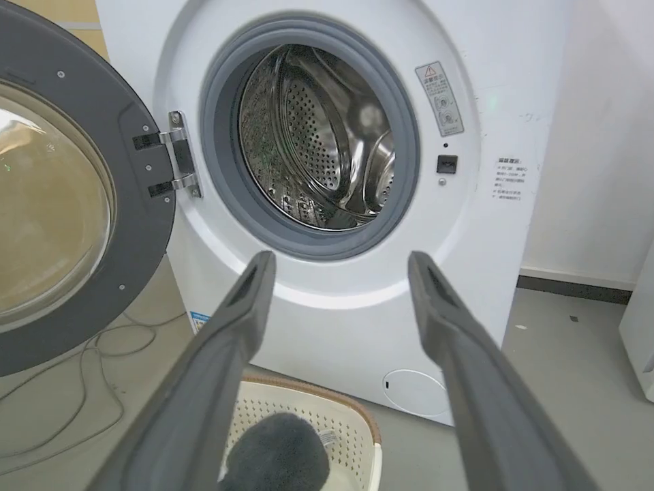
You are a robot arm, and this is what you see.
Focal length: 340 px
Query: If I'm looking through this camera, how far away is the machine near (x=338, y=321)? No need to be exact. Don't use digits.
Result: twenty-two inches
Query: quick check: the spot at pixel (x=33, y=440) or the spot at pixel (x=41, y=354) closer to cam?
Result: the spot at pixel (x=41, y=354)
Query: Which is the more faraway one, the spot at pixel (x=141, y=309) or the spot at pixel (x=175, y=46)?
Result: the spot at pixel (x=141, y=309)
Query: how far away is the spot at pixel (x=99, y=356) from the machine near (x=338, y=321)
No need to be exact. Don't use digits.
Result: twenty-six inches
